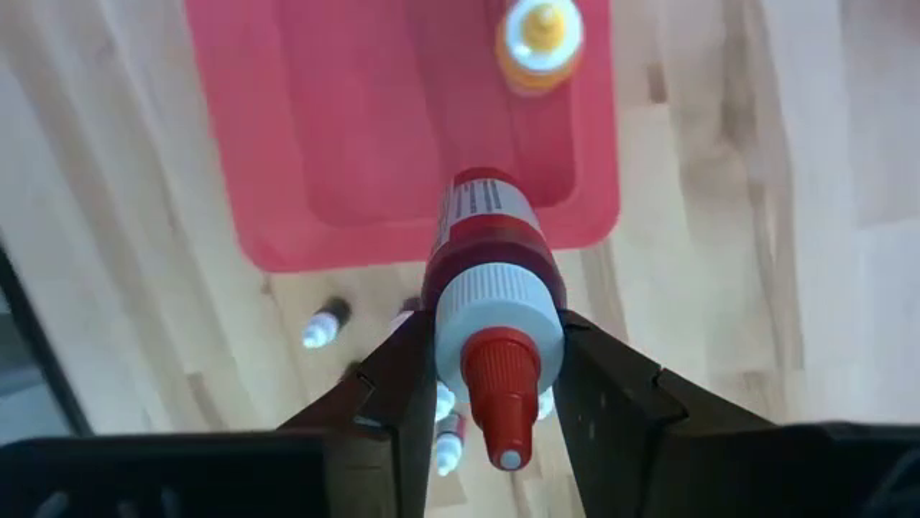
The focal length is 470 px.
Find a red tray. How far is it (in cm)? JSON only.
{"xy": [362, 102], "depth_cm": 27.5}
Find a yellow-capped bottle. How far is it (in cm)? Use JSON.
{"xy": [541, 29], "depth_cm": 16.2}
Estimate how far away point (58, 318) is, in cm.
33.8
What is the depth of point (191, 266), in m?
0.32
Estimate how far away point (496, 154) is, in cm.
27.4
